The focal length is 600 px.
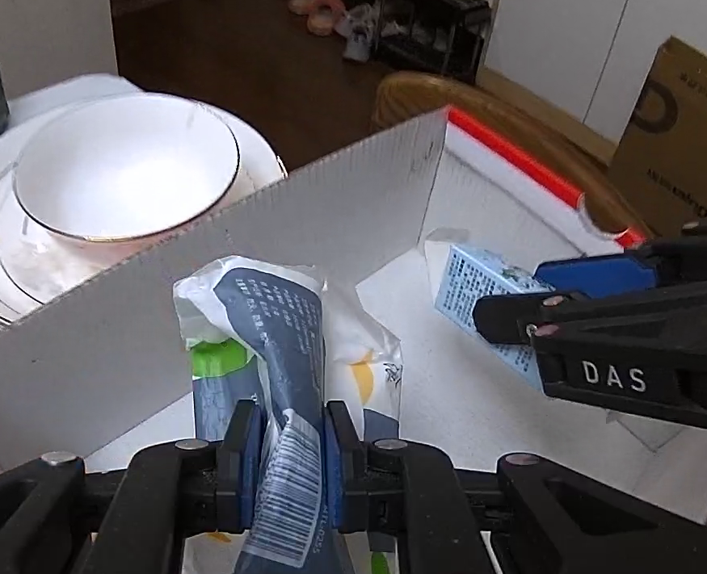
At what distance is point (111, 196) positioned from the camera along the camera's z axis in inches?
11.93

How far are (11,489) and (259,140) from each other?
31.1cm

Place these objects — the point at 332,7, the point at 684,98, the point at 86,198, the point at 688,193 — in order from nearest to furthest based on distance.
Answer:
1. the point at 86,198
2. the point at 684,98
3. the point at 688,193
4. the point at 332,7

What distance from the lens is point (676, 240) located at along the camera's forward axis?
202 mm

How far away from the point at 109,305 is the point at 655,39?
1718 millimetres

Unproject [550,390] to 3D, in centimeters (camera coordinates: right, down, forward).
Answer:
(5.6, 2.9, 16.3)

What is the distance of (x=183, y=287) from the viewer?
0.495 ft

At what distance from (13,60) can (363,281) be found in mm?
1033

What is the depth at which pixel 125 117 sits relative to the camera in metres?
0.312

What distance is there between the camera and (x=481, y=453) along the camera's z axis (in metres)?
0.299

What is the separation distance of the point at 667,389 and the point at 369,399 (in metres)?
0.092

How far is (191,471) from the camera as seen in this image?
4.00 inches

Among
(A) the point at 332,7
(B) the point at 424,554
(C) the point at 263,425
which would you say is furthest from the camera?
(A) the point at 332,7

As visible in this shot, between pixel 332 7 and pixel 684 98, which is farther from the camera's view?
pixel 332 7

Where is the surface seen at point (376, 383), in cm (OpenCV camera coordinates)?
(0.7, 3.1, 19.1)

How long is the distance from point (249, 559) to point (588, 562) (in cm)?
7.7

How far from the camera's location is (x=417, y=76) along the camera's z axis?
1.666ft

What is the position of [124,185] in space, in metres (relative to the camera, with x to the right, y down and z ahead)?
(-0.123, -0.055, 0.307)

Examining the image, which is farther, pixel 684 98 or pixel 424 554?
pixel 684 98

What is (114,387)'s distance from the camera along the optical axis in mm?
249

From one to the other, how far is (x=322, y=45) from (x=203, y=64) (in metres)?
0.456

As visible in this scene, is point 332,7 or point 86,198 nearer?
point 86,198

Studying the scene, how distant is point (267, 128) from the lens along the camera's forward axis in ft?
5.688
